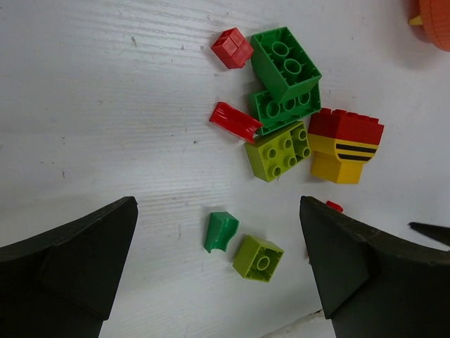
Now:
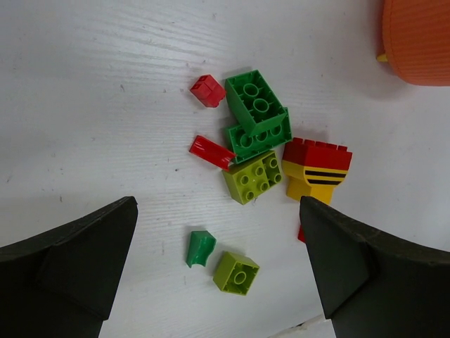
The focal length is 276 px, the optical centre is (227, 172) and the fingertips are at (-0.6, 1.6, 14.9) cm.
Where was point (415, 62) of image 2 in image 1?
out of view
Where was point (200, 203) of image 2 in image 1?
[221, 180]
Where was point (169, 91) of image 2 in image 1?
[187, 49]
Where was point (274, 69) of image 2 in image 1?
[303, 28]
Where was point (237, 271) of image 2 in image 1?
[261, 256]
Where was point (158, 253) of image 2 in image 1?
[174, 238]
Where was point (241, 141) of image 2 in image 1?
[267, 110]
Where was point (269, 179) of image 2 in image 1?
[297, 153]
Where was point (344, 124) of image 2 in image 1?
[373, 96]
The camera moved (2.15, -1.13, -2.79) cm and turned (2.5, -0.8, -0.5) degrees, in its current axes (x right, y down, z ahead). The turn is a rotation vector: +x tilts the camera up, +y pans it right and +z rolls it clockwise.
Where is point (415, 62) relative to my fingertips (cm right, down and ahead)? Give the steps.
Same point in image 1: out of view, so can't triangulate
Estimated depth ≈ 27.3 cm
Right of the camera ≈ 18.9 cm
Down from the camera ≈ -11.1 cm
Offset = (right, down, depth) − fingertips = (18.9, -11.1, 27.3) − (-0.6, 1.6, 14.9) = (19.5, -12.7, 12.4) cm
Between the fingers? no
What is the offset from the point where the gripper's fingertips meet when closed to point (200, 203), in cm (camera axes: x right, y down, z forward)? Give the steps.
Same point in image 1: (221, 180)
Lens distortion: small
Without the rotation = (221, 180) rotated by (-2.5, 0.8, 0.5) degrees = (225, 192)
Shift in x = 225 − 200 = 25 px
Pixels from centre = 225 − 227 = -2 px
Depth = (focal length × move right − pixels from centre × move ahead) / shift = (276 × 2.15 − (-2) × (-2.79)) / 25 = (593.4 − 5.58) / 25 = 587.82 / 25 = 23.5 cm
Right of the camera = (x − centre x) × depth / focal length = (200 − 227) × 23.5 / 276 = -2.3 cm
Down from the camera = (y − centre y) × depth / focal length = (203 − 172) × 23.5 / 276 = 2.6 cm
Offset = (right, down, depth) − fingertips = (-2.3, 2.6, 23.5) − (-0.6, 1.6, 14.9) = (-1.7, 1.0, 8.6) cm
Between the fingers? no
